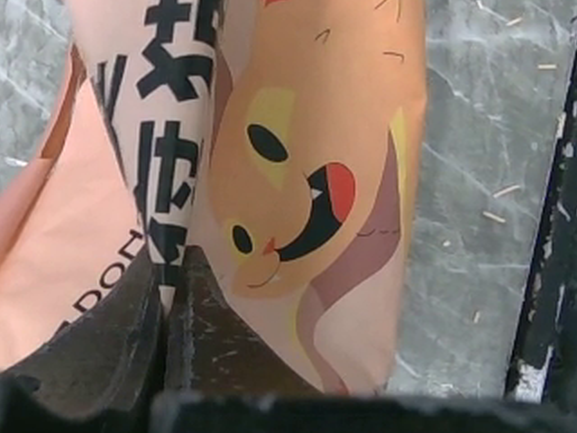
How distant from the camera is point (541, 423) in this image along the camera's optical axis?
36mm

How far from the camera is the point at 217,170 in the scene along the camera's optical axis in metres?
0.16

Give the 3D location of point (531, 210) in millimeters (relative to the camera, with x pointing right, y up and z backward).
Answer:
(90, 3, -276)

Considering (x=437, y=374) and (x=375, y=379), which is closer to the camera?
(x=375, y=379)

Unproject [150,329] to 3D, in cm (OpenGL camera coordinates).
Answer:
(-1.9, -1.5, -9.6)

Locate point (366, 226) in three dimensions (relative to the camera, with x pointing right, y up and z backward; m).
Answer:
(0.021, -0.003, -0.200)

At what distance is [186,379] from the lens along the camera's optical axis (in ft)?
0.26

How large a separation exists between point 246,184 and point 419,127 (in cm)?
7.4

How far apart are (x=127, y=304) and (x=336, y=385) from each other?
0.309 ft

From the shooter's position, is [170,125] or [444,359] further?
[444,359]

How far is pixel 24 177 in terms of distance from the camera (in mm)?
185

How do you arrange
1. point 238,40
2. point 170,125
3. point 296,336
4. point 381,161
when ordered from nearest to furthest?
1. point 170,125
2. point 238,40
3. point 296,336
4. point 381,161

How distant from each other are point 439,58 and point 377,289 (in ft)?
0.38

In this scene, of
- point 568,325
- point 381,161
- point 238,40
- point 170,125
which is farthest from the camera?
point 568,325

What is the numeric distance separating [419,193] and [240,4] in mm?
140

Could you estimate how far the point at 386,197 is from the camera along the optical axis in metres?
0.20

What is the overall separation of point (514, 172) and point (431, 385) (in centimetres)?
8.6

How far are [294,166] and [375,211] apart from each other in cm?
3.5

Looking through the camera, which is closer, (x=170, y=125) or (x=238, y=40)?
(x=170, y=125)

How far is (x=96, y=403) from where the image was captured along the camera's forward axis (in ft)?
0.23

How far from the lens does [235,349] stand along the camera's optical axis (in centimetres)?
9.0

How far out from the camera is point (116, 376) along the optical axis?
3.13 inches

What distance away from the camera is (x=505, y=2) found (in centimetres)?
28.5
